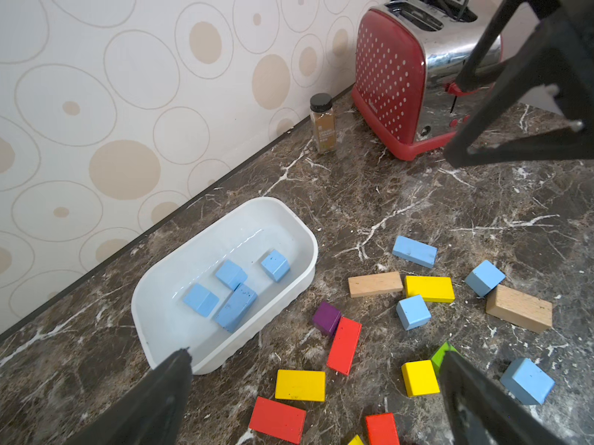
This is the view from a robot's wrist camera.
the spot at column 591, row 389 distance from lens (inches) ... 10.0
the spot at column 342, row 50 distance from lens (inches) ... 25.5
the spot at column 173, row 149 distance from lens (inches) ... 19.7
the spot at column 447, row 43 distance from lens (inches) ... 14.3
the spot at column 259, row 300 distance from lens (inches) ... 15.2
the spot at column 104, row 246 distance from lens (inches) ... 19.8
